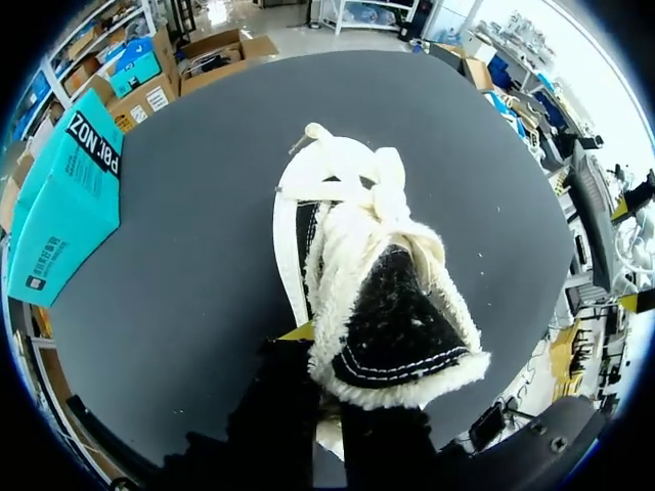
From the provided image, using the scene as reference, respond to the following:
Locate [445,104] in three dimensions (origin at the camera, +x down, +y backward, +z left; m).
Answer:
(-0.264, -0.317, -0.226)

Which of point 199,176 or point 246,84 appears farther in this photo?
point 246,84

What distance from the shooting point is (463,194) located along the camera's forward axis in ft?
0.822

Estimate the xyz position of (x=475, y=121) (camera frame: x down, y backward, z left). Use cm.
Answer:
(-24.3, -31.8, -29.7)

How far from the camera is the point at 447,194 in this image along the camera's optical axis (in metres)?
0.247

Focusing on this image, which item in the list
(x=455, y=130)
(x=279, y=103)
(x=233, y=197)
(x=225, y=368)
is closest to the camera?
(x=225, y=368)

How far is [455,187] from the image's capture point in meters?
0.253

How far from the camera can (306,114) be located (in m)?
0.264

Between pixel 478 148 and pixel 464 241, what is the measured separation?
19.7cm

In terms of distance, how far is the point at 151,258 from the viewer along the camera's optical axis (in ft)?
0.614

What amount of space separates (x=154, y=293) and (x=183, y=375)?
9.7 centimetres

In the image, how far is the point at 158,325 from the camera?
16.7cm

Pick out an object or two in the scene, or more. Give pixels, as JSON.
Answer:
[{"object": "teal shoebox", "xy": [67, 199]}, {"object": "shoe", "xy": [353, 235]}]

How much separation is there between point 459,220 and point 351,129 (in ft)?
0.600

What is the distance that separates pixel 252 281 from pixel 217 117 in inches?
9.80

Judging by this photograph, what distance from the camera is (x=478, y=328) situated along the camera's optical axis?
200mm

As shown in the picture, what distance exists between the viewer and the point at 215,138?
24.0cm

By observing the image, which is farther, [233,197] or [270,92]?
[270,92]
